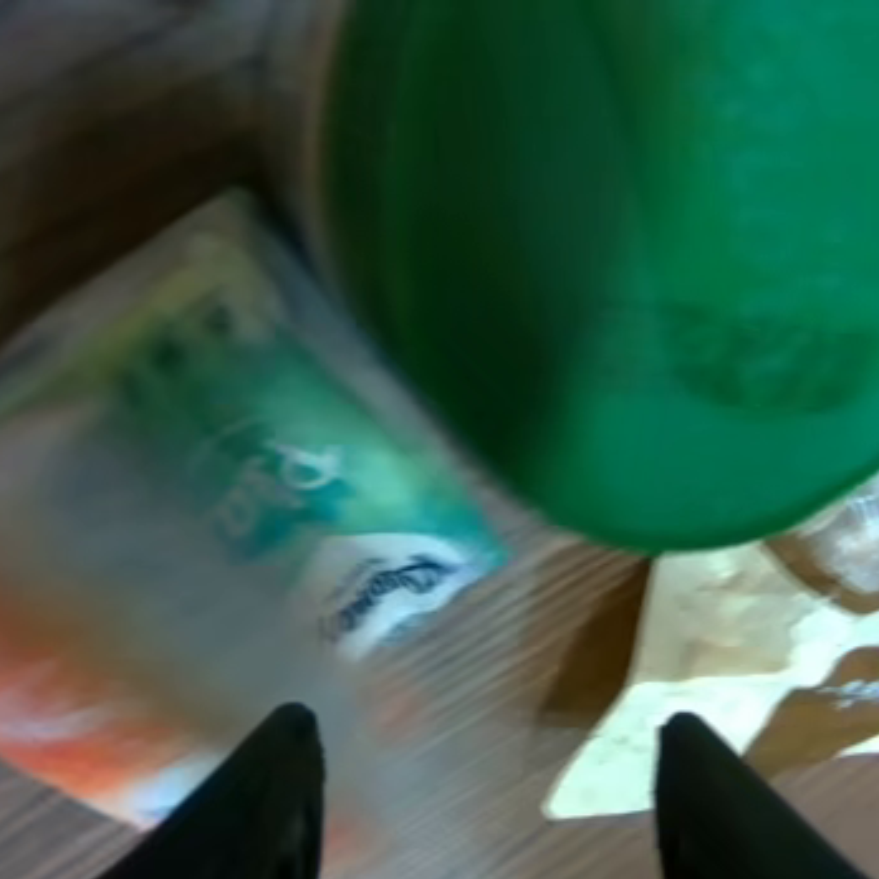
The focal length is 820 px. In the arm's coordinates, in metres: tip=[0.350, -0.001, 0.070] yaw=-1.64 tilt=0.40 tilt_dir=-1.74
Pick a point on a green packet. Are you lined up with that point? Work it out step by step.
Green packet: pixel (329, 496)
Spot straight below the gripper: (400, 546)
Gap right in the image ≈ -0.010 m
Gap up in the image ≈ 0.010 m
Image right, in the arm's axes = (cos(yaw), sin(yaw)) = (cos(-1.64), sin(-1.64)) = (-0.069, -0.998)
Image up, in the arm's axes = (-sin(yaw), cos(yaw)) = (0.998, -0.069)
Move = gap right × image right + gap up × image up = -0.010 × (-0.069, -0.998) + 0.010 × (0.998, -0.069) = (0.011, 0.009) m
Goal = tip + move = (0.350, -0.001) + (0.011, 0.009) = (0.361, 0.008) m
Distance to move = √(0.011² + 0.009²) = 0.014 m
Lined up (within 0.02 m)? 0.014 < 0.02, so yes
